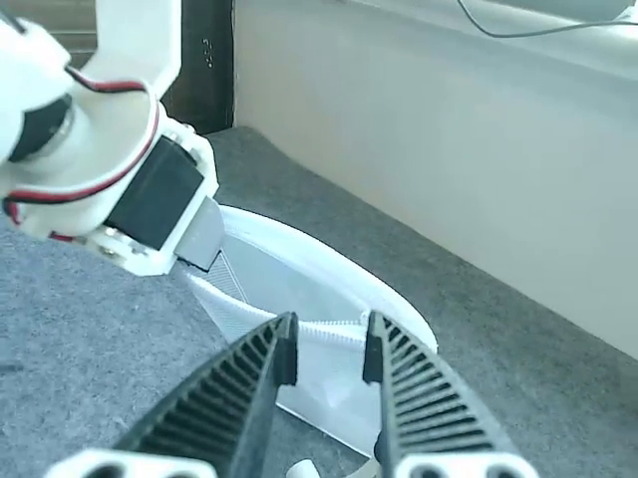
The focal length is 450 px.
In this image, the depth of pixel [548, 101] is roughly 41 cm.
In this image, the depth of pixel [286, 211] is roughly 58 cm.
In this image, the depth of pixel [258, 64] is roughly 68 cm.
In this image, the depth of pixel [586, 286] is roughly 45 cm.
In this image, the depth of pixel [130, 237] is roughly 14 cm.
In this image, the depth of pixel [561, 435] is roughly 36 cm.
